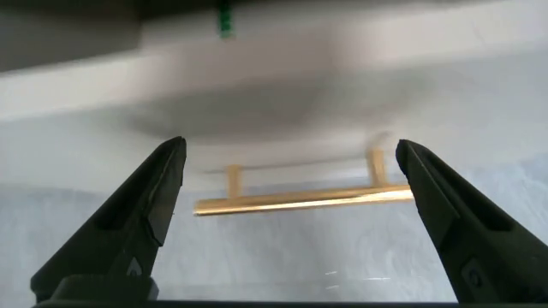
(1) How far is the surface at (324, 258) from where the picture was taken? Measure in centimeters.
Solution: 61.4 centimeters from the camera.
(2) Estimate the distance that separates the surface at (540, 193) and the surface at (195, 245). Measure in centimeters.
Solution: It's about 74.6 centimeters.
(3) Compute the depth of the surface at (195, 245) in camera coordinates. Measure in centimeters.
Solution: Looks like 66.5 centimeters.
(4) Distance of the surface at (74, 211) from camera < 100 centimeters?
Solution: yes
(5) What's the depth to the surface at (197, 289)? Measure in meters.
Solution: 0.644 meters or so.
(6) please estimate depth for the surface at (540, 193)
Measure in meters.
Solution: Its depth is about 0.566 meters.
